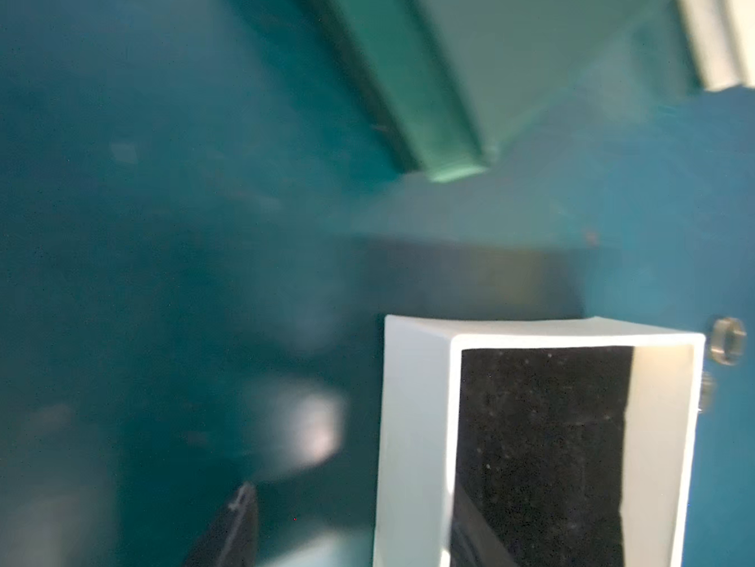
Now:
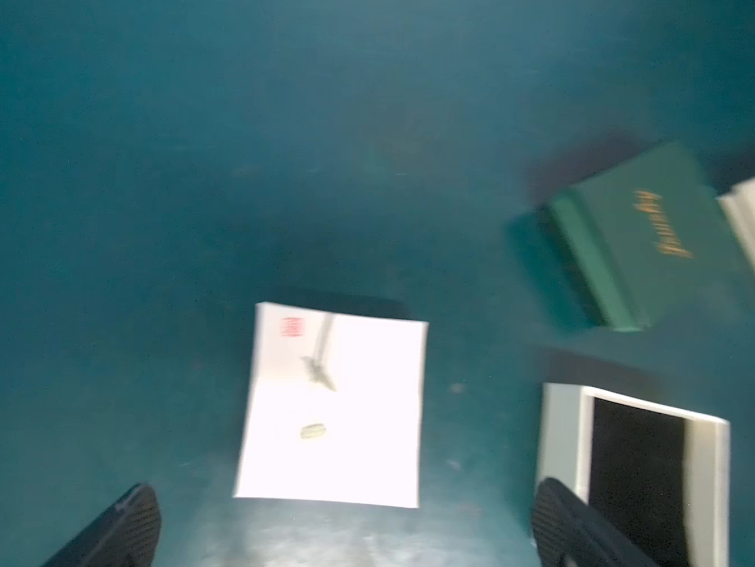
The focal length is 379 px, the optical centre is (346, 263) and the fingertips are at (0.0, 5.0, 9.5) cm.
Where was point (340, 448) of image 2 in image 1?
out of view
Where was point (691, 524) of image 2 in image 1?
[629, 514]
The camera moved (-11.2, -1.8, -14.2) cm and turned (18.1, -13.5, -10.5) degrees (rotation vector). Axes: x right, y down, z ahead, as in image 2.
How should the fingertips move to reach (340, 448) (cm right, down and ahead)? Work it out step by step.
Match in image 1: out of view, so can't triangulate
Depth by eye ≈ 18.6 cm
Right of the camera ≈ -0.3 cm
Down from the camera ≈ 8.4 cm
From the fingertips = (right, down, depth) − fingertips = (-0.3, 8.4, 18.6) − (0.0, 5.0, 9.5) = (-0.3, 3.4, 9.1) cm
Between the fingers? no
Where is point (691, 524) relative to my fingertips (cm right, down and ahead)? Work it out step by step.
Match in image 1: (629, 514)
Lens distortion: small
With the camera's turn undone = (629, 514) rotated by (-18.1, 13.5, 10.5) degrees = (885, 996)
Disparity in y = 996 − 524 = 472 px
Pixels from centre = 996 − 263 = 733 px
Depth = (focal length × move down − pixels from centre × move ahead) ÷ disparity = (379 × (-1.8) − 733 × (-14.2)) ÷ 472 = (-682.2 − (-10408.6)) ÷ 472 = 9726.4 ÷ 472 = 20.6 cm
Right of the camera ≈ 18.9 cm
Down from the camera ≈ 13.3 cm
From the fingertips = (right, down, depth) − fingertips = (18.9, 13.3, 20.6) − (0.0, 5.0, 9.5) = (18.9, 8.3, 11.1) cm
Between the fingers? no
